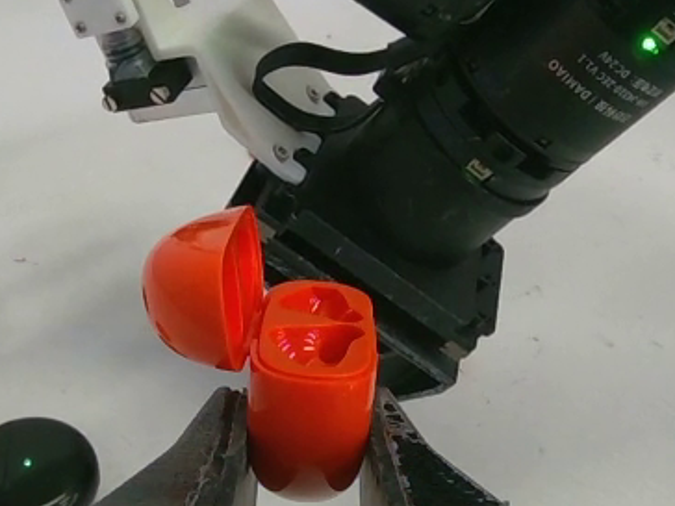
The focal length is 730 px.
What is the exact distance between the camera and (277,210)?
226mm

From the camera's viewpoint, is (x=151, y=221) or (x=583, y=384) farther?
(x=151, y=221)

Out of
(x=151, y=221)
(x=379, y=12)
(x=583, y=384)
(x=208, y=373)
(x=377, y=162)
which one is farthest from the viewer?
(x=151, y=221)

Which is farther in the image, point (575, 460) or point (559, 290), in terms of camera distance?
point (559, 290)

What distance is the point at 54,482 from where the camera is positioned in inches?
9.86

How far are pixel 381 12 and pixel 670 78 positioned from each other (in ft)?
0.242

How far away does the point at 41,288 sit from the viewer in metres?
0.344

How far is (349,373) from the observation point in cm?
10.9

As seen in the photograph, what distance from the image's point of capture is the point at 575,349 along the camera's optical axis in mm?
385

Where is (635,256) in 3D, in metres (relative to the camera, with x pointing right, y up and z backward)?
(0.186, -0.003, -0.461)

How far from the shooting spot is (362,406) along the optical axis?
0.365 feet

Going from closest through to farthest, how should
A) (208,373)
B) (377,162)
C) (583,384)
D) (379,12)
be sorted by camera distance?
(379,12), (377,162), (208,373), (583,384)

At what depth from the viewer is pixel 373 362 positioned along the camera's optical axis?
11.4cm

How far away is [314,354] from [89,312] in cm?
24.7

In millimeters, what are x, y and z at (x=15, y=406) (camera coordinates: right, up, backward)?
(-133, -64, -291)

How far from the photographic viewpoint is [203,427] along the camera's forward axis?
0.380 ft

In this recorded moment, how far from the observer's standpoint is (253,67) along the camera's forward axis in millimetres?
237

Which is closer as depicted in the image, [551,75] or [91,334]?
[551,75]

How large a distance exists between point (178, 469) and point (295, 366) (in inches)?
0.97

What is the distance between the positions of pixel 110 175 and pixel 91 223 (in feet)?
0.149

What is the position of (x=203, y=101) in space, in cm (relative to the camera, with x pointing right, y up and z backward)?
(-4.2, 4.7, -23.1)

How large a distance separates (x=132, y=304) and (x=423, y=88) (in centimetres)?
19.7
